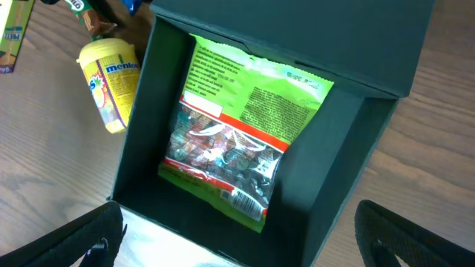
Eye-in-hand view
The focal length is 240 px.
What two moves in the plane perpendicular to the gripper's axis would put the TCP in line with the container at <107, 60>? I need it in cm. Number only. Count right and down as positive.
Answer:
-12.8, -3.7
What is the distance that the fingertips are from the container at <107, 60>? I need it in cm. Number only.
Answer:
21.9
